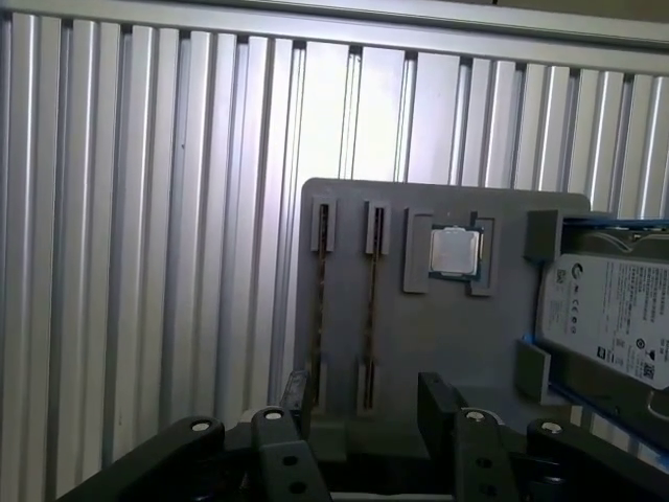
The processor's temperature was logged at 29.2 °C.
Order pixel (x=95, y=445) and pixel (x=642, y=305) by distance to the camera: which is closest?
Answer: Pixel (x=642, y=305)
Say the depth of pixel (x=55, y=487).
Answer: Approximately 0.299 m
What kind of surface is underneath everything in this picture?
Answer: A ridged, silvery metal surface
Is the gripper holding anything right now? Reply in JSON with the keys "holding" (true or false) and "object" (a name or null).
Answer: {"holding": false, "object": null}
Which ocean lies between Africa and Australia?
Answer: The Indian Ocean lies between Africa and Australia.
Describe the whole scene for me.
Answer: A grey holder with computer parts lies on a grooved metal surface, seen from just behind a dark two-jawed gripper. Two thin upright boards sit in slots on the left, a square processor is in the middle, and a hard drive is on the right.
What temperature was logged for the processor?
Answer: 29.2 °C
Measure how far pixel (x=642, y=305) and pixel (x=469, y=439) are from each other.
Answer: Approximately 0.160 m
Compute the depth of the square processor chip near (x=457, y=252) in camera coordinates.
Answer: Approximately 0.281 m
